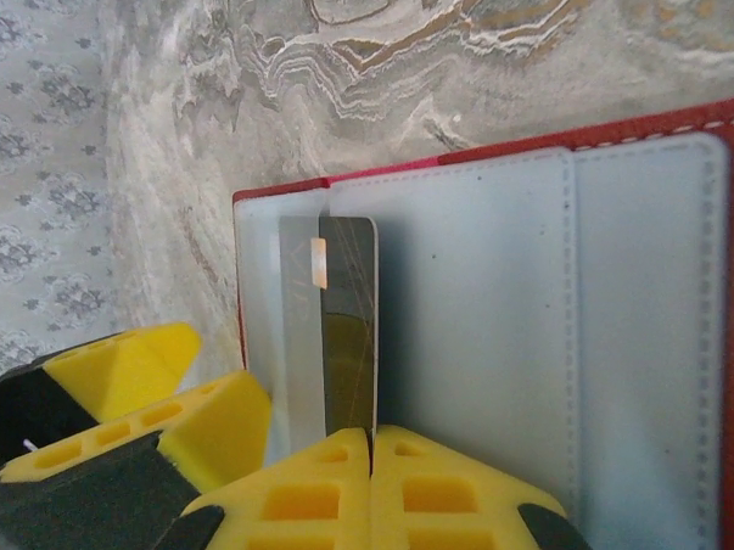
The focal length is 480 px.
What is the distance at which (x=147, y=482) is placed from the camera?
4.19 inches

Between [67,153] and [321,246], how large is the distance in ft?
1.786

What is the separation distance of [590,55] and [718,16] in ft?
0.050

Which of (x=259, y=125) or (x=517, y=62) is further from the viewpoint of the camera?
(x=259, y=125)

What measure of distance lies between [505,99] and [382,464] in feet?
0.207

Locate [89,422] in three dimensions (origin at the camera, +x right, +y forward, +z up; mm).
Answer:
(-121, 205, -65)

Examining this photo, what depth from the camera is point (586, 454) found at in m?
0.069

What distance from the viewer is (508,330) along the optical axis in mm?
78

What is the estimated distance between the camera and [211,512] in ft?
0.206

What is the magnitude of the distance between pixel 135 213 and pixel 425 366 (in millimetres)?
345

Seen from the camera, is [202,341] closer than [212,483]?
No

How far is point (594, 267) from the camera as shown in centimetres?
6.6

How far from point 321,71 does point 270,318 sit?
0.074 metres

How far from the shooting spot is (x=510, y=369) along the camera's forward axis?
0.079 metres

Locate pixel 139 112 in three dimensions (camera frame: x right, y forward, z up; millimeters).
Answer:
(-163, 336, 116)

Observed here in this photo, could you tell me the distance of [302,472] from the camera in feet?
0.241

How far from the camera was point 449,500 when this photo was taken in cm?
7.3

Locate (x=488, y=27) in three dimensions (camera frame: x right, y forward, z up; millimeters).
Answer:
(21, 80, 42)

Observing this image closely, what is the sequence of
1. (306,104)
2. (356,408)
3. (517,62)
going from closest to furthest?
(517,62)
(356,408)
(306,104)

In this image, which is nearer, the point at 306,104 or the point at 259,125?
the point at 306,104

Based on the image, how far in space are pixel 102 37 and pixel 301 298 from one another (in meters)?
0.478

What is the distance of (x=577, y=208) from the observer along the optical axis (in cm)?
6.8

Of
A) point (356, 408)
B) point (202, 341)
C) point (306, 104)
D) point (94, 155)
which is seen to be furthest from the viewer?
point (94, 155)
